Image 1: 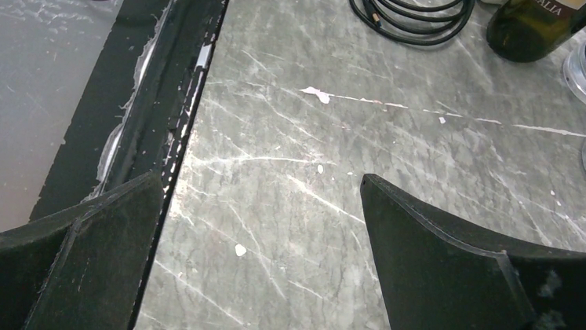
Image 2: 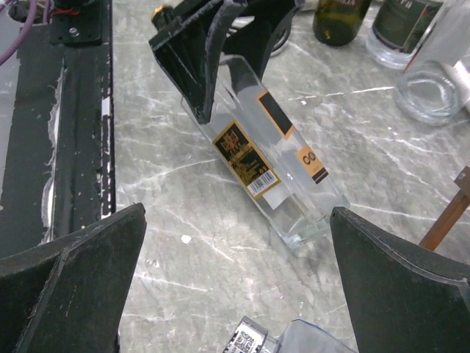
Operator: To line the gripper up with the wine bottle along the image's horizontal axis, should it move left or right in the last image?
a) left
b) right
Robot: b
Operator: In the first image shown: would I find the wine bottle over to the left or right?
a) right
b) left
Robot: a
